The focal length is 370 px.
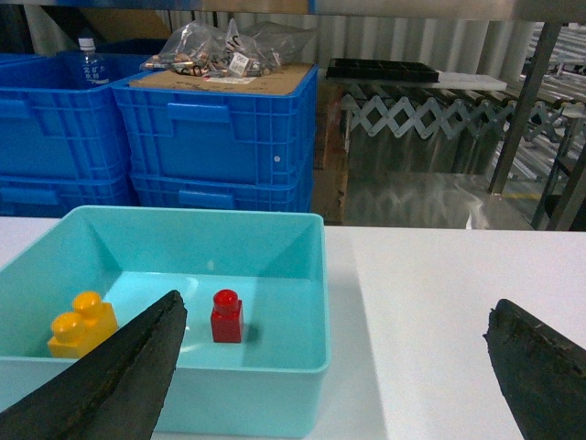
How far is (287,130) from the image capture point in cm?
60.6

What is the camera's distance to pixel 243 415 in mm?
298

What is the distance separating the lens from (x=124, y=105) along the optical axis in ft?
2.026

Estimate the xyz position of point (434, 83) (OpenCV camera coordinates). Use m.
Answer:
(0.563, -0.601, 1.515)

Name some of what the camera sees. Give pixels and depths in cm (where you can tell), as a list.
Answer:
- red block [226,316]: 38.6 cm
- silver rail [412,10]

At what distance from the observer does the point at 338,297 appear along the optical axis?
484 mm

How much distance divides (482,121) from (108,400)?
1.673m

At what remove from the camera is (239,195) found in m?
0.666

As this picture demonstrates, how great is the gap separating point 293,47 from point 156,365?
2.973 feet

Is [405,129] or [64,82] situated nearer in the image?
[64,82]

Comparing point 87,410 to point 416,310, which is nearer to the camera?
point 87,410

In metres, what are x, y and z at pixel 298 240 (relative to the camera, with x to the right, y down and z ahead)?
(0.000, 0.015, 0.474)

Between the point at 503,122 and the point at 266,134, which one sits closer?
the point at 266,134

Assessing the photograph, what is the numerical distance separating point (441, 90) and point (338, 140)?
61.2 cm

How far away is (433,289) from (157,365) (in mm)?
480

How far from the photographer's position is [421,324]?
1.469 feet

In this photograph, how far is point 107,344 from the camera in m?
0.078

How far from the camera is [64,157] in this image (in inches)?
24.93
